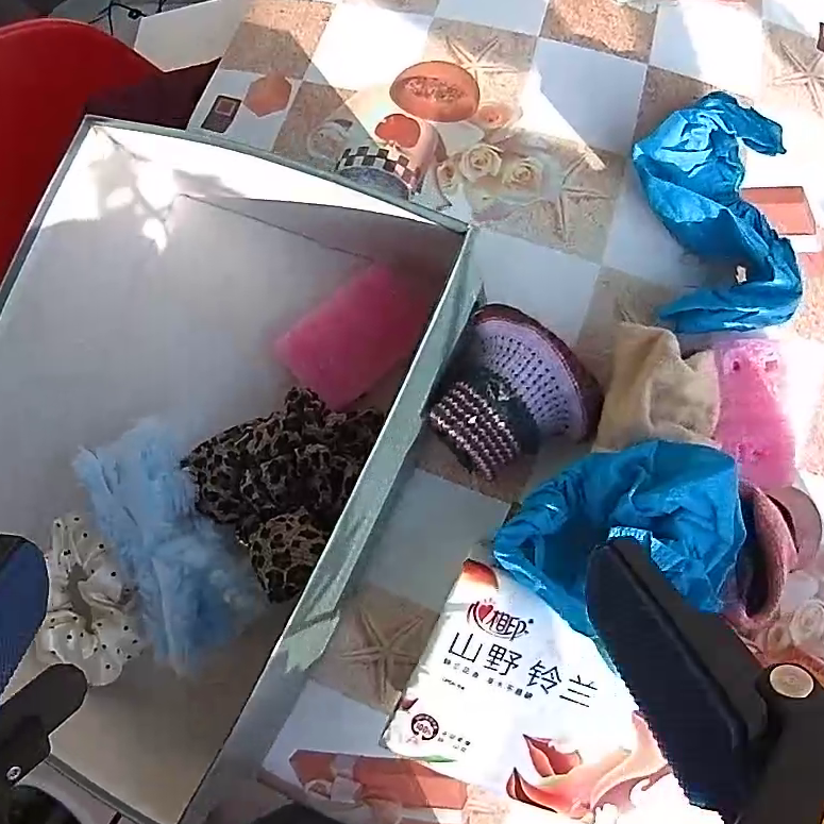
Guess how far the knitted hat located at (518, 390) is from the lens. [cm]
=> 26.6 cm
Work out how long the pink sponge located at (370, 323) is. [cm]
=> 7.4 cm
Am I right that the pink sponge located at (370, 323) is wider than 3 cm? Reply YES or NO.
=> YES
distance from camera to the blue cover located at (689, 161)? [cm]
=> 27.2 cm
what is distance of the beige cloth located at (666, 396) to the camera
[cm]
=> 23.9 cm
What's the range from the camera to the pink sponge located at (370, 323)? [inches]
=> 12.4 in
